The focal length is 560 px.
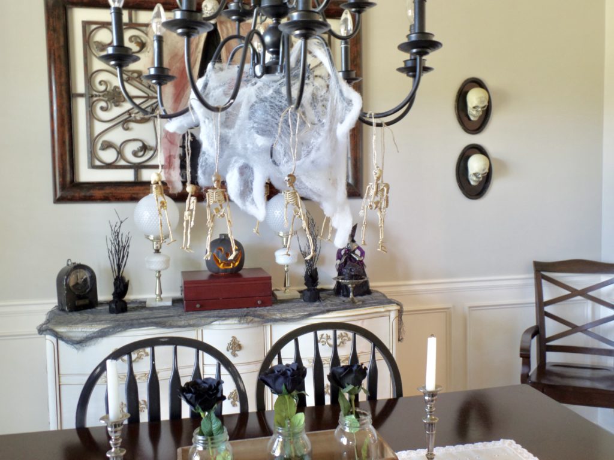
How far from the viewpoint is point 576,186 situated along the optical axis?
301 centimetres

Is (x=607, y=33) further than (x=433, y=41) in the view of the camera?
Yes

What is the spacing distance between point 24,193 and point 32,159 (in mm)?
153

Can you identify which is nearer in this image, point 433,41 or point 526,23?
point 433,41

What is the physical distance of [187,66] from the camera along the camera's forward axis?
3.11ft

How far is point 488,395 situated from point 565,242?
166cm

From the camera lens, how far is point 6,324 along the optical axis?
2.43m

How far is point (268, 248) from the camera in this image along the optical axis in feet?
8.63

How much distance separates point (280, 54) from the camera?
1.16 m

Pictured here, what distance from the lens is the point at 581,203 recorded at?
3.02 m

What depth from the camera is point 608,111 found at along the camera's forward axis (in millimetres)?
2979

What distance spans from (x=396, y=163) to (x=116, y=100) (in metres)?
1.34

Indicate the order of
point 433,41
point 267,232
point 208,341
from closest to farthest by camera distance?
point 433,41, point 208,341, point 267,232

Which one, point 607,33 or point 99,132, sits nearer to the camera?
point 99,132

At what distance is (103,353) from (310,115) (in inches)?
50.2

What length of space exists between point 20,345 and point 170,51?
1454 mm

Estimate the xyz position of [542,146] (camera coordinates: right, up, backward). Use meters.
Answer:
(1.25, 0.44, -2.95)

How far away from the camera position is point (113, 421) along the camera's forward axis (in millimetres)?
1024

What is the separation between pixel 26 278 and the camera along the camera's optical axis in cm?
245

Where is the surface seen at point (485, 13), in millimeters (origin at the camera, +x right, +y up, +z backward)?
(904, 1099, -2814)

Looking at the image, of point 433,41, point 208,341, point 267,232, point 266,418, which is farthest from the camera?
point 267,232

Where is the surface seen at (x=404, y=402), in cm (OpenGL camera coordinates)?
(28, -50, -161)

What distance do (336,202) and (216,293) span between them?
0.64 metres
